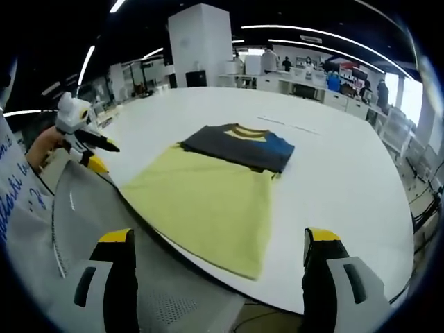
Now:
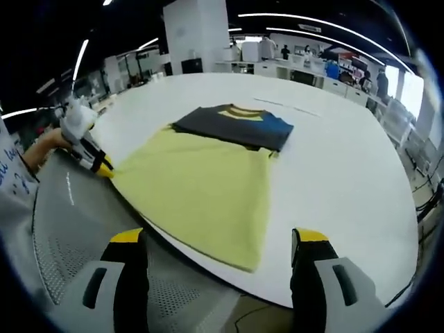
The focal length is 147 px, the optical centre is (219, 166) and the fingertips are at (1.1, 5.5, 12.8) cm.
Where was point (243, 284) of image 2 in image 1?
[248, 290]
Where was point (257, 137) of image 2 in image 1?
[261, 159]
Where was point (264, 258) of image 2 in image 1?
[266, 269]
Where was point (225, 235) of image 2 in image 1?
[231, 248]
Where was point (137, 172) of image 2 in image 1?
[149, 189]
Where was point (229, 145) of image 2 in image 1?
[234, 166]
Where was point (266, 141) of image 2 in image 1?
[269, 162]
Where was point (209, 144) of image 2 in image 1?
[215, 165]
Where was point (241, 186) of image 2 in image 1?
[246, 205]
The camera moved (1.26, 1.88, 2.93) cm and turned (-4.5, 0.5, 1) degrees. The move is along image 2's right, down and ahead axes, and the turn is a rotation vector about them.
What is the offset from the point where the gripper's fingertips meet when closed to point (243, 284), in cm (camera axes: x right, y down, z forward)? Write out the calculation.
In image 1: (248, 290)
Lens distortion: too large to triangulate
Estimated depth ≈ 13.8 cm
Right of the camera ≈ 3.1 cm
Down from the camera ≈ 14.7 cm
From the fingertips = (right, down, depth) − fingertips = (3.1, 14.7, 13.8) − (1.1, 5.5, 12.8) = (2.0, 9.2, 1.0) cm
Between the fingers? no
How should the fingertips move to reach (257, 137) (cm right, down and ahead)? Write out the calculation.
In image 1: (261, 159)
Lens distortion: small
With the camera's turn undone = (261, 159) rotated by (4.5, -0.5, -1) degrees = (260, 147)
Shift in y = 147 − 137 = 10 px
Pixels from centre = 147 − 166 = -19 px
Depth = (focal length × move down − pixels from centre × move ahead) / shift = (147 × 1.88 − (-19) × 2.93) / 10 = (276.36 − (-55.67)) / 10 = 332.03 / 10 = 33.2 cm
Right of the camera ≈ 9.0 cm
Down from the camera ≈ -6.8 cm
From the fingertips = (right, down, depth) − fingertips = (9.0, -6.8, 33.2) − (1.1, 5.5, 12.8) = (7.9, -12.3, 20.4) cm
Between the fingers? no
